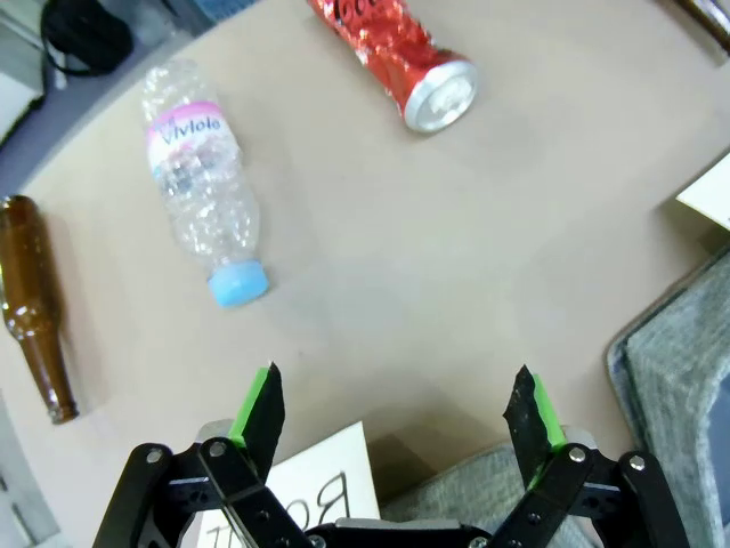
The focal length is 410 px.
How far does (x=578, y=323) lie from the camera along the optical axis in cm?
18.5

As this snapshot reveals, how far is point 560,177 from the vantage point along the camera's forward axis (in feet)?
0.619

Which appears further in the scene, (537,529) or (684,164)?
(684,164)

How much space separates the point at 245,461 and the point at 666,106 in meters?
0.275

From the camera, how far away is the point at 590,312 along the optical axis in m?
0.185

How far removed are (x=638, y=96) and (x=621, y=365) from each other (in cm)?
15.5

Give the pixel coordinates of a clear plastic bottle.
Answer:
(204, 188)

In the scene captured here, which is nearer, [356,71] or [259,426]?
[259,426]

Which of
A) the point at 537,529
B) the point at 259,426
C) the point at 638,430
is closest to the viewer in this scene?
the point at 537,529

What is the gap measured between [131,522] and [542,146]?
0.222 metres

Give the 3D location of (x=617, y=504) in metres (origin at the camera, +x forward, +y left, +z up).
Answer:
(0.082, -0.062, -0.052)

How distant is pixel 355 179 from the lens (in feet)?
0.649

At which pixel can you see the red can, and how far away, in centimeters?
(403, 56), 17.3 centimeters

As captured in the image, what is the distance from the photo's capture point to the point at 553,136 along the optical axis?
0.621ft

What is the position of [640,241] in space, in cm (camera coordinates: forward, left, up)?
(18.4, -14.0, 2.9)

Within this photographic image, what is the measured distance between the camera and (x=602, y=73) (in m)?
0.189

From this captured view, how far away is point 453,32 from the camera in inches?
7.73

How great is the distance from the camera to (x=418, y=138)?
0.195 metres

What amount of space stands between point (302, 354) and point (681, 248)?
21.0 cm
